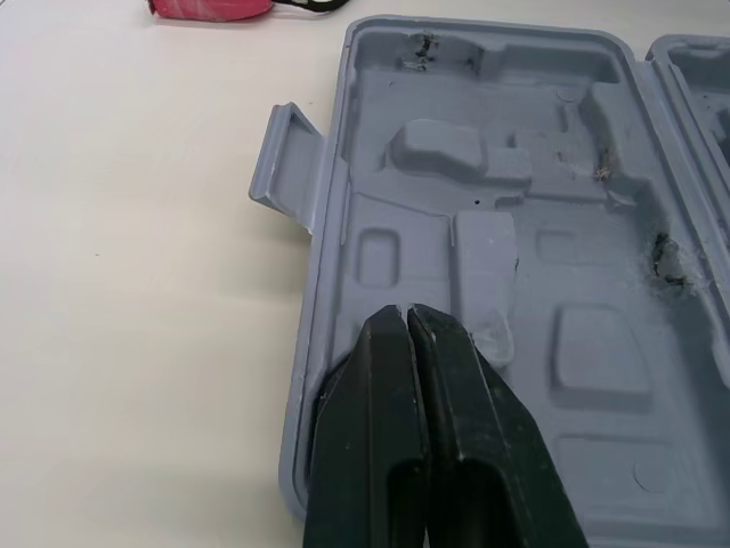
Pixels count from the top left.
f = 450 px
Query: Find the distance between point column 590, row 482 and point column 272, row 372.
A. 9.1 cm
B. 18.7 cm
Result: A
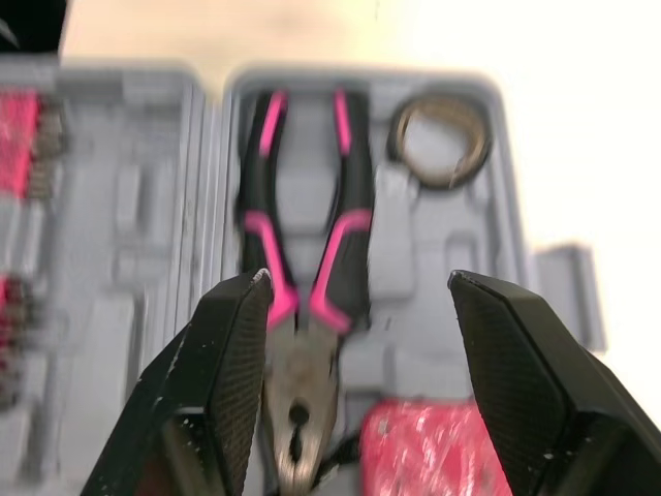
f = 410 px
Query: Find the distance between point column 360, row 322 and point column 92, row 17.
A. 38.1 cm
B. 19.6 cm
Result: B
